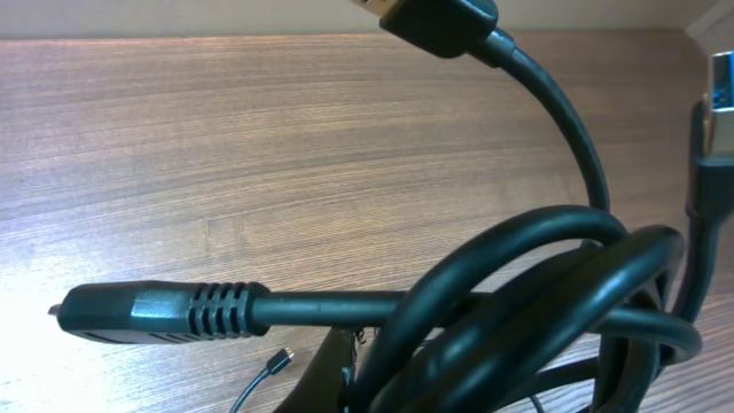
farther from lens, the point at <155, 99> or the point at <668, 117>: The point at <668, 117>.
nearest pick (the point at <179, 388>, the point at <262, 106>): The point at <179, 388>.
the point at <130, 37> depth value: 49.7 cm.
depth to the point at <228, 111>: 47.7 cm.
